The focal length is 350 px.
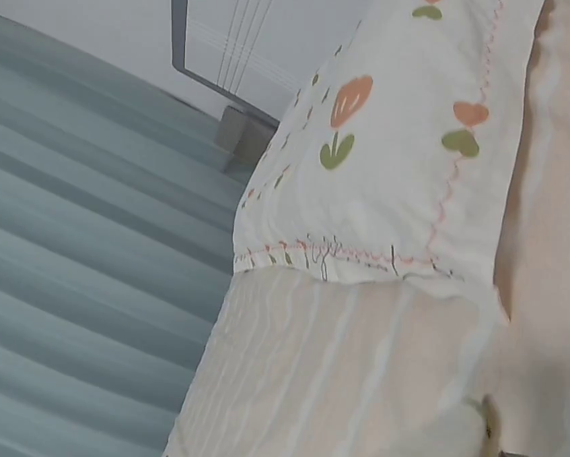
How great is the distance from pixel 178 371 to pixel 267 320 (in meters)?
0.912

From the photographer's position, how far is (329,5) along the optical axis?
0.546 metres

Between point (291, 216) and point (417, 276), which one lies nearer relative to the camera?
point (417, 276)

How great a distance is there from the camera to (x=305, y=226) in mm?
333

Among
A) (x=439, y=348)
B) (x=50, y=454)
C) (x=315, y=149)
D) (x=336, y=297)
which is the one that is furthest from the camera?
(x=50, y=454)

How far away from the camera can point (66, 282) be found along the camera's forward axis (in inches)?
45.69

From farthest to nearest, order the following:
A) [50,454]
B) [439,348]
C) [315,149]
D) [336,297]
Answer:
[50,454] → [336,297] → [315,149] → [439,348]

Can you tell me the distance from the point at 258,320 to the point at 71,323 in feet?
3.161

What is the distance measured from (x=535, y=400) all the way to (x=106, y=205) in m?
1.371

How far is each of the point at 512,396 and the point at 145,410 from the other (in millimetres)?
1383

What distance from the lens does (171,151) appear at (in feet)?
4.431

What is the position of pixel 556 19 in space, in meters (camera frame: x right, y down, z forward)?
(0.220, -0.189, 0.225)

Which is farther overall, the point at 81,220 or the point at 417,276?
the point at 81,220

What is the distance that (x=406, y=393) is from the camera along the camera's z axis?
19.3cm

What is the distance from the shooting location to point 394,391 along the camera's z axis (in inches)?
8.04

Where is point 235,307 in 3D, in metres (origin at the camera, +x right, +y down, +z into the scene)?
(-0.119, 0.181, 0.806)

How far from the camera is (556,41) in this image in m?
0.215

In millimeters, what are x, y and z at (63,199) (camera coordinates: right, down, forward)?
(-810, -127, 1187)

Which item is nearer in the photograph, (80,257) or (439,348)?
(439,348)

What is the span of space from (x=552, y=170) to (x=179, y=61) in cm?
103.4

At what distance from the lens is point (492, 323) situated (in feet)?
0.530

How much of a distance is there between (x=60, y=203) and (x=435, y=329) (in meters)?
1.355

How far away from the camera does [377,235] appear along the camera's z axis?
0.212 m
